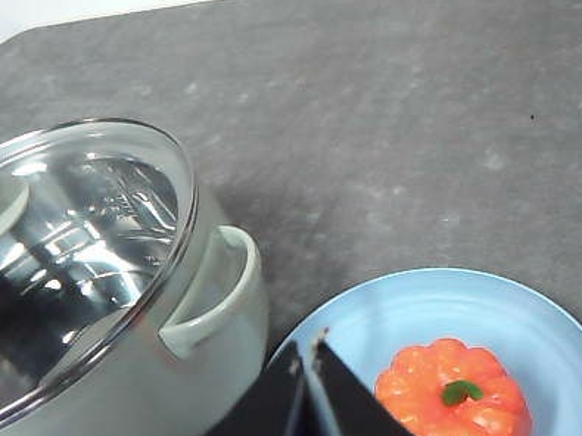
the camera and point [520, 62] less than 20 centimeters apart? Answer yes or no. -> no
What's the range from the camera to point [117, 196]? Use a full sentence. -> Seen from the camera, point [117, 196] lies at a depth of 44.9 centimeters.
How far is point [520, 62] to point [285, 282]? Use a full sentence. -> Measured point to point, point [520, 62] and point [285, 282] are 28.7 centimeters apart.
